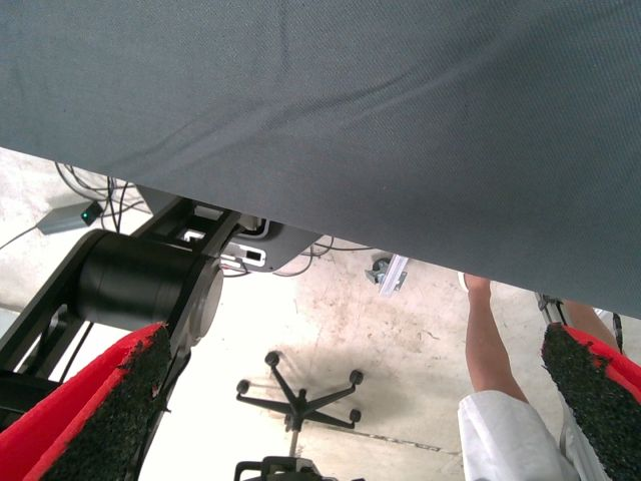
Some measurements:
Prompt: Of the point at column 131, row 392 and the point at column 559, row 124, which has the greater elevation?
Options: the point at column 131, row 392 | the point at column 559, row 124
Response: the point at column 131, row 392

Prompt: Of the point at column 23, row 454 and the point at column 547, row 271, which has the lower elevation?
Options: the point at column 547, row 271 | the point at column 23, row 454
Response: the point at column 547, row 271

